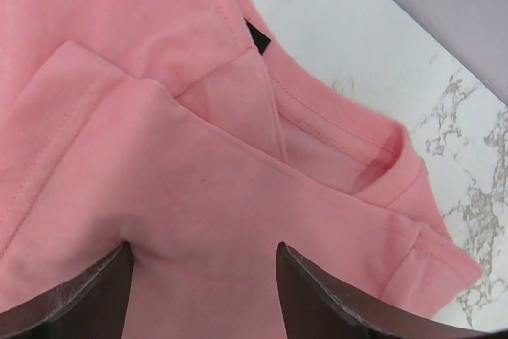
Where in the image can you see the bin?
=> bin not visible
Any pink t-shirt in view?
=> yep
